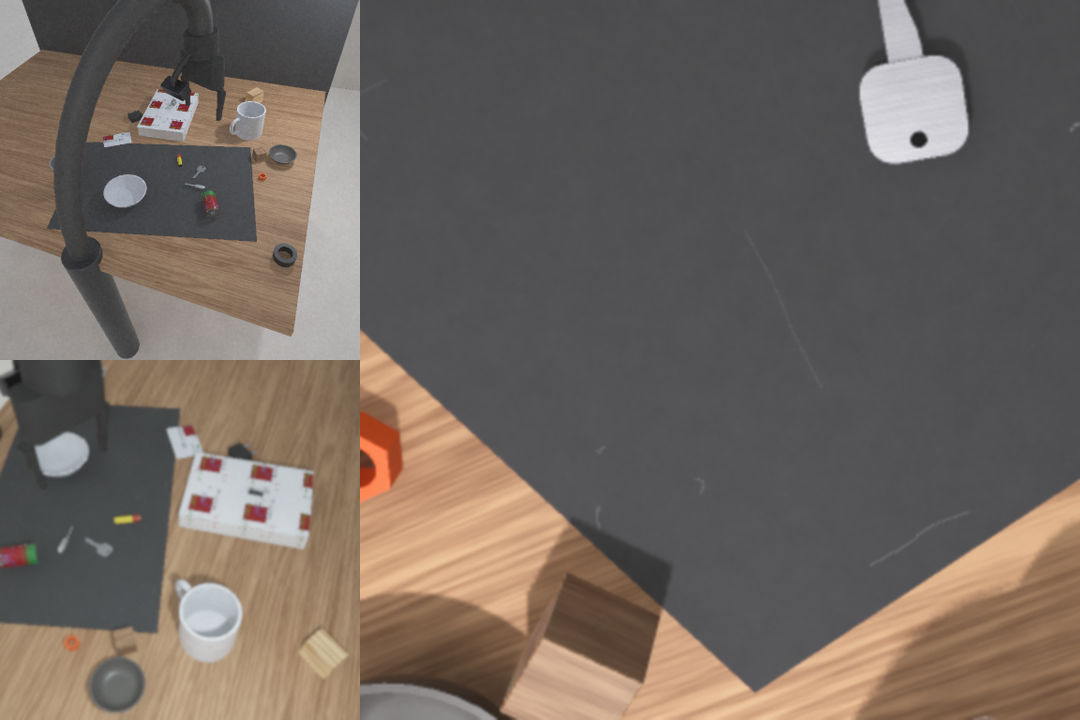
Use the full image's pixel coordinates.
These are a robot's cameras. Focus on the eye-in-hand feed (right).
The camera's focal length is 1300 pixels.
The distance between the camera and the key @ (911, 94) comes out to 28.7 centimeters.
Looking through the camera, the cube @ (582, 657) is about 33.7 centimeters away.
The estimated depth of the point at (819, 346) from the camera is 32.1 centimeters.
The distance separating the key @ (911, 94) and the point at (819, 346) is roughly 6.8 centimeters.
